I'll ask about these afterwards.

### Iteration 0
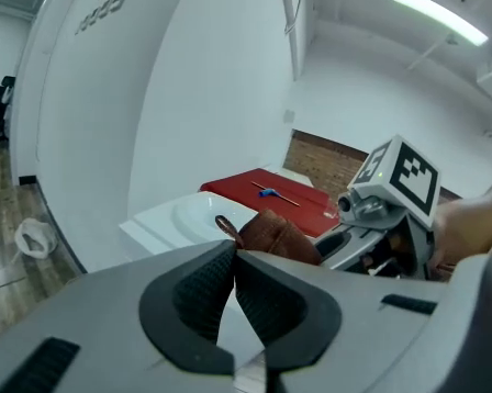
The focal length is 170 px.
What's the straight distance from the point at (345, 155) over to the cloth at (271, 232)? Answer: Just about 106.7 in.
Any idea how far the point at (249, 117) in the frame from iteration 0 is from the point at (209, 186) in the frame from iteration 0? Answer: Around 21.7 in.
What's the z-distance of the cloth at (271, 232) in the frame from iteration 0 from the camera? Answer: The cloth at (271, 232) in the frame from iteration 0 sits about 6.2 in away.

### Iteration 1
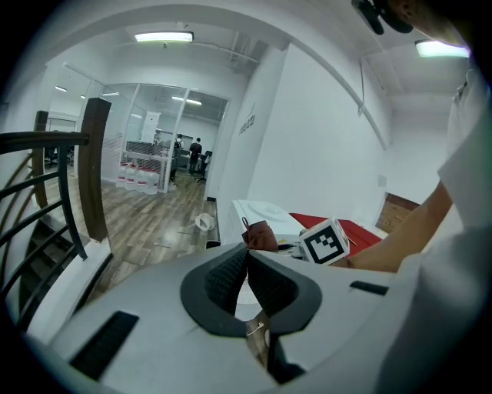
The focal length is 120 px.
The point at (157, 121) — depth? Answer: About 73.4 in from the camera.
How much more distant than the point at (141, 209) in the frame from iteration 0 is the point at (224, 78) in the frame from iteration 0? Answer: 4.4 in, approximately.
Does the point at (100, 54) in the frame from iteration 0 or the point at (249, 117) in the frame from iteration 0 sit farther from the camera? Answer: I think the point at (249, 117) in the frame from iteration 0.
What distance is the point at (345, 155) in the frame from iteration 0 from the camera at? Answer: It's 91.1 in away.
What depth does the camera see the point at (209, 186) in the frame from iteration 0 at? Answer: 30.9 in, roughly.
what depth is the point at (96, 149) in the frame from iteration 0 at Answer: About 16.2 in from the camera.
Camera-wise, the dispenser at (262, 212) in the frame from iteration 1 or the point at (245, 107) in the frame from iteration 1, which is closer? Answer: Going with the dispenser at (262, 212) in the frame from iteration 1.
